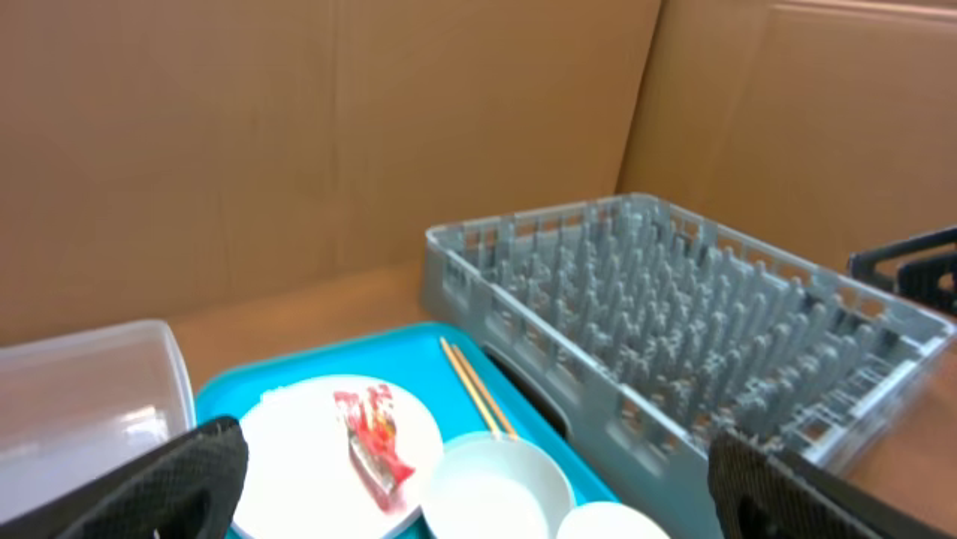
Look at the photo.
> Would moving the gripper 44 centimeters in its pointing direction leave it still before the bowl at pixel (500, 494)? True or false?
False.
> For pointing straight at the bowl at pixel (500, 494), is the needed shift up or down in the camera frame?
down
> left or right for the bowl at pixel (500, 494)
right
